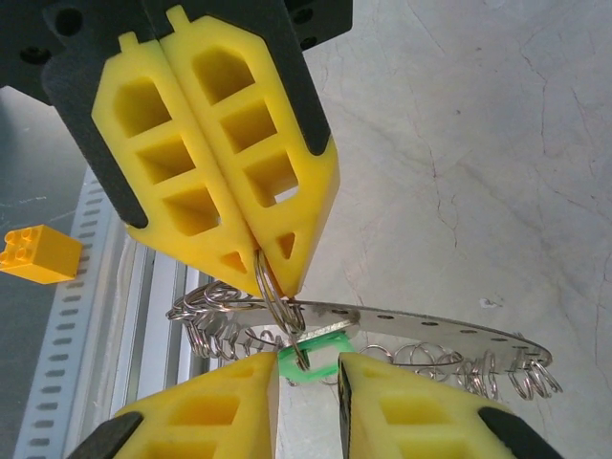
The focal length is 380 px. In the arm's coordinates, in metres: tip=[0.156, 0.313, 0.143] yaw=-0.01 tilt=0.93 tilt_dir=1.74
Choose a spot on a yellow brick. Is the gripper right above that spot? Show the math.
Yellow brick: pixel (39, 253)
Going straight down, the gripper lands at: (361, 393)
Error right in the image: about -0.222 m
Error up in the image: about 0.095 m
Image right, in the arm's axes = (cos(yaw), sin(yaw)) = (cos(-0.01), sin(-0.01)) = (1.000, -0.010)
Image up, in the arm's axes = (-sin(yaw), cos(yaw)) = (0.010, 1.000)
Move = error right * image right + error up * image up = -0.222 * (1.000, -0.010) + 0.095 * (0.010, 1.000) = (-0.221, 0.097) m
Goal = tip + move = (0.156, 0.313) + (-0.221, 0.097) = (-0.065, 0.410) m
Distance to move = sqrt((-0.221)^2 + 0.097^2) = 0.241 m
Lined up (within 0.02 m)? 0.241 >= 0.02, so no
